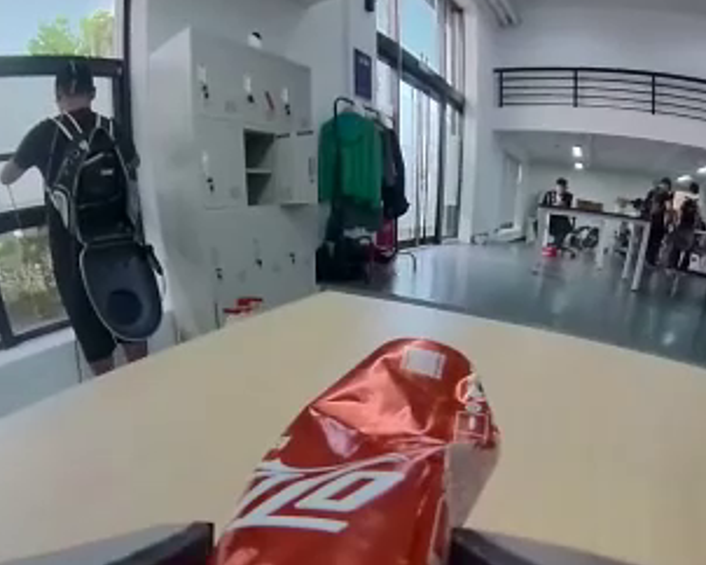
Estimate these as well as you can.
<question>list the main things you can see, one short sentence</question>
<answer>A crumpled red can on a table, white lockers, a rack of clothes, large windows and several people.</answer>
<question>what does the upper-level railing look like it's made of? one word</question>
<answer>Metal</answer>
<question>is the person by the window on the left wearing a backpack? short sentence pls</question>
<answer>Yes, they have a backpack on.</answer>
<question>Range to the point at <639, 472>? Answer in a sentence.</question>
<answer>The camera is separated from the point at <639, 472> by 0.22 metres.</answer>
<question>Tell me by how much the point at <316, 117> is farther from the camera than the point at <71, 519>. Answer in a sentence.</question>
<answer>With the point at <71, 519> set to zero depth, the point at <316, 117> sits at 2.53 metres.</answer>
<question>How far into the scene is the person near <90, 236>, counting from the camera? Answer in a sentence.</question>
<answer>The range from the camera to the person near <90, 236> is 1.22 metres.</answer>
